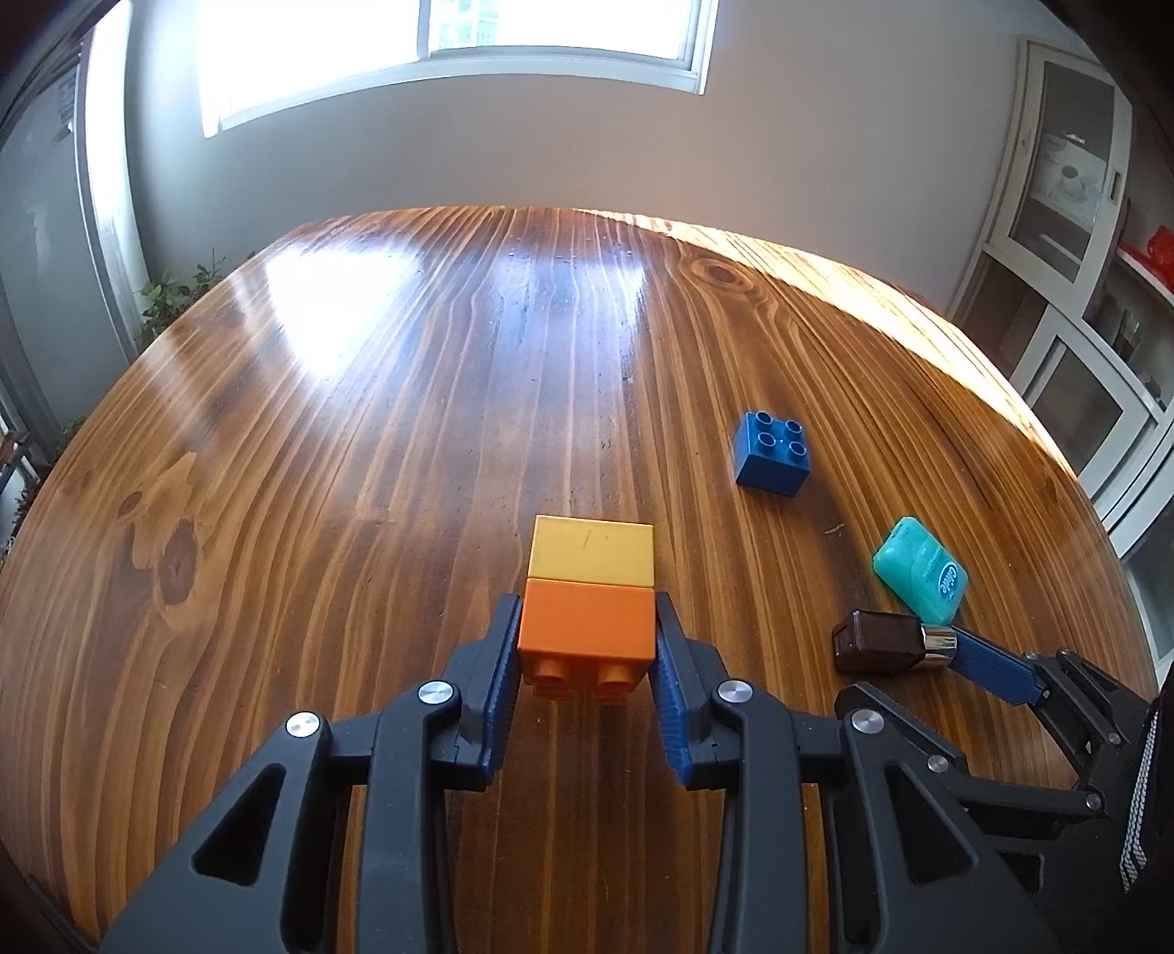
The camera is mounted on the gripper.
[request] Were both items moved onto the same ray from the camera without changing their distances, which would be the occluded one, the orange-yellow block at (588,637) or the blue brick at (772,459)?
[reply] the blue brick
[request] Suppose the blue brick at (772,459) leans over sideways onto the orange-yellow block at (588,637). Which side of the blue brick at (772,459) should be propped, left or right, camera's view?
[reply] left
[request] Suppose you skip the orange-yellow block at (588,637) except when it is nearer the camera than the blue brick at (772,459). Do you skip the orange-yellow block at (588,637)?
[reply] no
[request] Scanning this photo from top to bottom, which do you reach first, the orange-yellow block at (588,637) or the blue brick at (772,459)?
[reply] the blue brick
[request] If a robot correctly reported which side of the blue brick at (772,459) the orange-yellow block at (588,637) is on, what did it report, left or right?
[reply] left
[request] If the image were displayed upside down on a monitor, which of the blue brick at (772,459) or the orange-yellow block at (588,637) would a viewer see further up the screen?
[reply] the orange-yellow block
